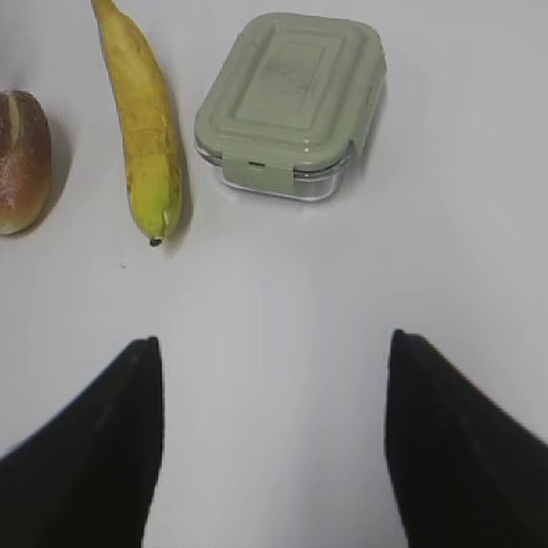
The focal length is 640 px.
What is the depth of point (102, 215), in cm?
45.0
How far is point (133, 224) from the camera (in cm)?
44.3
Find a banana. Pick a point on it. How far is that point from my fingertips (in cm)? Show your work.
Where the fingertips would meet: pixel (273, 382), depth ≈ 12.1 cm
Banana: pixel (142, 103), depth ≈ 46.2 cm
Ahead = object depth - fingertip depth = 46.2 - 12.1 = 34.1 cm
Right of the fingertips ≈ -9.6 cm
Down from the fingertips ≈ -12.8 cm
Total distance = √(ahead² + right² + down²) = √(34.1² + (-9.6)² + (-12.8)²) = 37.7 cm
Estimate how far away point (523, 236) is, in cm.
41.0
